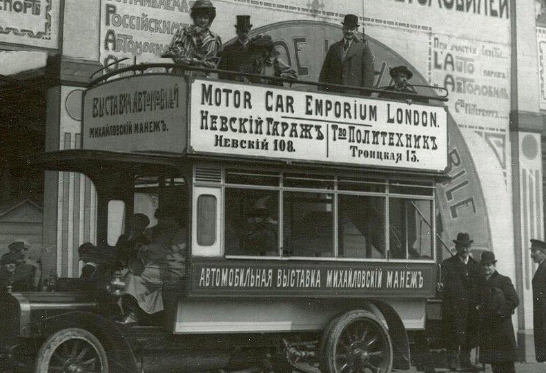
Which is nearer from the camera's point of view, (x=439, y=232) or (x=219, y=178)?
(x=219, y=178)

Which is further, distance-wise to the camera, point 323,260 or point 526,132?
point 526,132

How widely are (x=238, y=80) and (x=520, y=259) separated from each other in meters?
7.00

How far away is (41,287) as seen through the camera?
35.0 feet

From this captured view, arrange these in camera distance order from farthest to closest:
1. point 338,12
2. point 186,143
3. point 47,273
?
point 338,12, point 47,273, point 186,143

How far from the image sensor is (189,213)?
9729 millimetres

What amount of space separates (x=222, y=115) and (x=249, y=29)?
2267 mm

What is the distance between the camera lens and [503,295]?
1174 centimetres

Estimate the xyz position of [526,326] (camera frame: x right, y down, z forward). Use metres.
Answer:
(3.81, 2.10, 15.86)

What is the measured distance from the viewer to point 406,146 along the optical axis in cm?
1128

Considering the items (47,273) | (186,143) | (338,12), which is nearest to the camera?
(186,143)

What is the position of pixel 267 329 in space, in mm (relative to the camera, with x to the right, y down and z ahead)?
(-54, 1394, 10324)

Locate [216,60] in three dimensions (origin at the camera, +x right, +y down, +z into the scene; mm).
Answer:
(-611, -1359, 11280)

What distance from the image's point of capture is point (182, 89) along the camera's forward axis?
9.76 meters

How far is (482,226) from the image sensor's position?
15703 millimetres

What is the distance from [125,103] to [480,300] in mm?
4604

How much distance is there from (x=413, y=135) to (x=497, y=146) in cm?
506

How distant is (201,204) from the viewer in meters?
9.78

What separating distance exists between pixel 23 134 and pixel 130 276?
4850 millimetres

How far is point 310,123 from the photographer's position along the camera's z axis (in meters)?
10.6

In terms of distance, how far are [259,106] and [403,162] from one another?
6.11 feet

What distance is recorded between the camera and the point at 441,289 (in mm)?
12232
